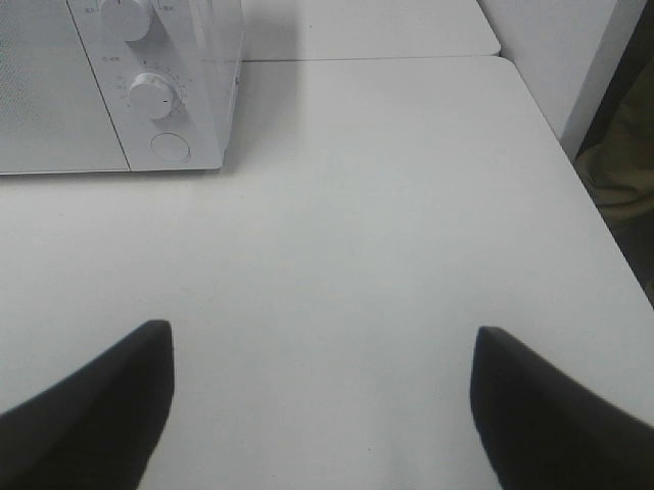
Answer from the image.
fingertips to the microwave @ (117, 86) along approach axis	36.5 cm
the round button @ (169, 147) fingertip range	42.2 cm
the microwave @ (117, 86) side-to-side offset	Left: 17.5 cm
